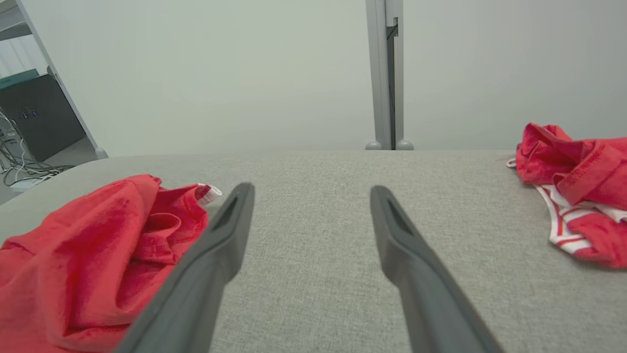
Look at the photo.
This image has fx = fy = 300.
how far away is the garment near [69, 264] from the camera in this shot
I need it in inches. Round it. Looks like 7 in.
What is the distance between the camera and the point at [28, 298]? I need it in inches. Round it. That's 7 in.
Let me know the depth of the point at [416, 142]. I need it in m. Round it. The depth is 0.66 m.
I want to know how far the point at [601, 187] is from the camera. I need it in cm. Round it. I'd say 20 cm.
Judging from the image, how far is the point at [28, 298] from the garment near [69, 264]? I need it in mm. About 33 mm.
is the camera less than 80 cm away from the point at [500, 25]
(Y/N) Y
